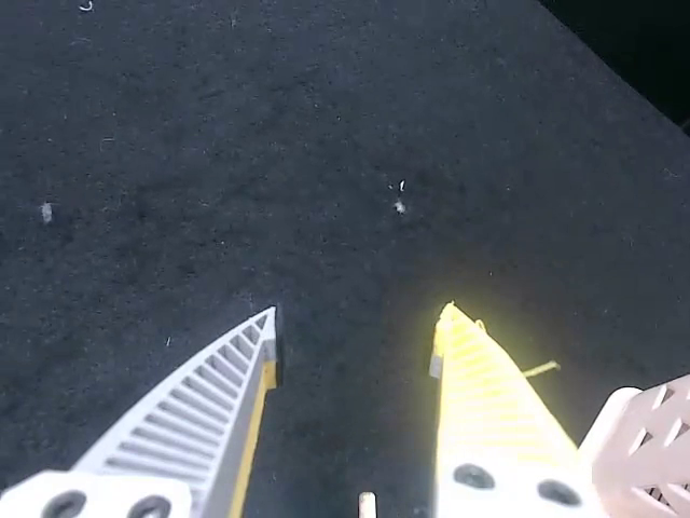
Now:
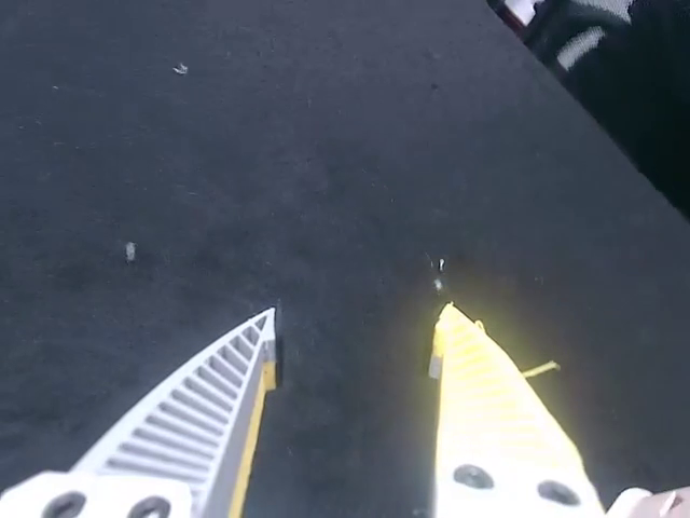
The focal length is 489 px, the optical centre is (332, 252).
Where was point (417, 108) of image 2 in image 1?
[358, 25]
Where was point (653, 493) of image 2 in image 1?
[643, 390]
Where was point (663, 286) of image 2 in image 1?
[633, 184]
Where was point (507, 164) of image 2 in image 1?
[460, 76]
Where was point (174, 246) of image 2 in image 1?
[97, 203]
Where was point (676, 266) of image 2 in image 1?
[645, 162]
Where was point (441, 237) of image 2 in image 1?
[396, 161]
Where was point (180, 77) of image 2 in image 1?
[85, 17]
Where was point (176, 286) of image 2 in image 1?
[105, 245]
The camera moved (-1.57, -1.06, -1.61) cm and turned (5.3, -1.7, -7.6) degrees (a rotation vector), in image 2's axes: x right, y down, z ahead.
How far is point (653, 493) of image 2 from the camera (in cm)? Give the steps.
In image 1: (643, 390)
Lens distortion: small
Without the rotation = (643, 390) rotated by (-5.3, 1.7, 7.6) degrees = (650, 487)
Disparity in y = 487 - 493 = -6 px, too small to triangulate
Estimated depth ~ 23.9 cm
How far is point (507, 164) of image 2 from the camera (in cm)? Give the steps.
In image 1: (460, 76)
Lens distortion: small
Without the rotation = (460, 76) rotated by (-5.3, 1.7, 7.6) degrees = (491, 143)
Disparity in y = 143 - 164 = -21 px
Pixels from centre = 143 - 252 = -109 px
Depth = (focal length * move down - pixels from centre * move ahead) / disparity = (489 * (-1.06) - (-109) * (-1.61)) / (-21) = (-518.34 - 175.49) / (-21) = -693.83 / (-21) = 33.0 cm
